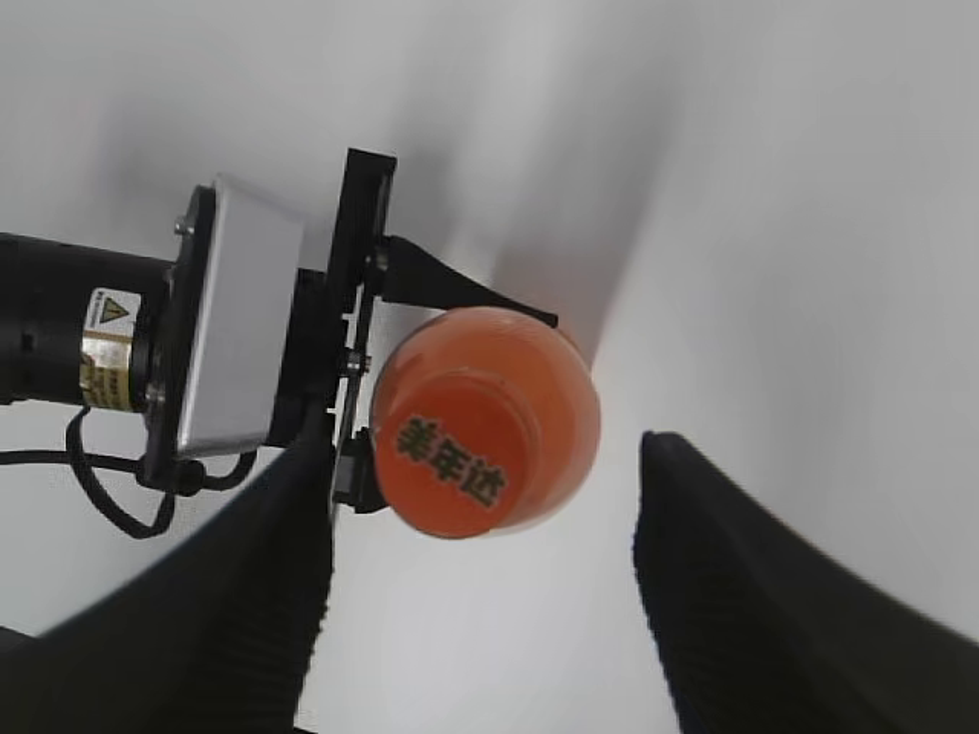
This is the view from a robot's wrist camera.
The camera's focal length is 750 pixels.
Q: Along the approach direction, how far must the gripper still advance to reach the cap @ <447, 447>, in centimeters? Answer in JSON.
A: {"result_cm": 1.8}
